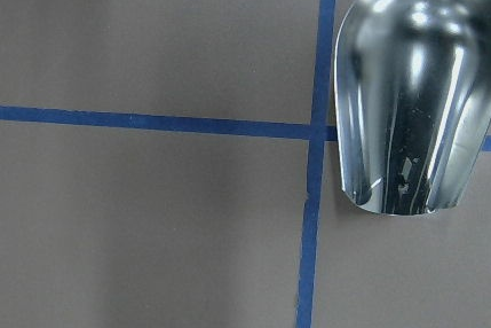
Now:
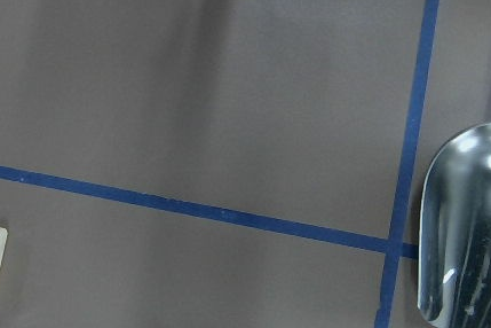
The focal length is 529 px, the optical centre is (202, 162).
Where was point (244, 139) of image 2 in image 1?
[146, 35]
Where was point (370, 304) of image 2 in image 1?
[297, 197]
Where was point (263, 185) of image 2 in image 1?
[172, 83]
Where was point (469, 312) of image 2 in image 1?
[401, 191]
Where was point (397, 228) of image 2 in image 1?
[319, 111]
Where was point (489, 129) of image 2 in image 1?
out of view
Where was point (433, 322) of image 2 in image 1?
[364, 207]
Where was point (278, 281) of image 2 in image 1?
[198, 185]
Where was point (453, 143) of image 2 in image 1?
[365, 3]
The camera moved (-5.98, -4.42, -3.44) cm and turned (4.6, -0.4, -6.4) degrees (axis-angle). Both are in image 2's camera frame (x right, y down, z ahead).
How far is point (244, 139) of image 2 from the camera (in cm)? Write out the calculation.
Match in image 1: (146, 35)
Lens distortion: small
Without the rotation = (146, 35) rotated by (-4.6, 0.4, 6.4) degrees = (163, 74)
Parallax in x = 163 - 244 = -81 px
Pixels from centre = 163 - 202 = -39 px
Depth = (focal length · move right - pixels from centre · move ahead) / parallax = (529 · (-5.98) - (-39) · (-3.44)) / (-81) = (-3163.42 - 134.16) / (-81) = -3297.58 / (-81) = 40.7 cm
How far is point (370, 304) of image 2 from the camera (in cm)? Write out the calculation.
Match in image 1: (297, 197)
Lens distortion: small
Without the rotation = (297, 197) rotated by (-4.6, 0.4, 6.4) degrees = (295, 251)
Parallax in x = 295 - 370 = -75 px
Pixels from centre = 295 - 202 = 93 px
Depth = (focal length · move right - pixels from centre · move ahead) / parallax = (529 · (-5.98) - 93 · (-3.44)) / (-75) = (-3163.42 - (-319.92)) / (-75) = -2843.5 / (-75) = 37.9 cm
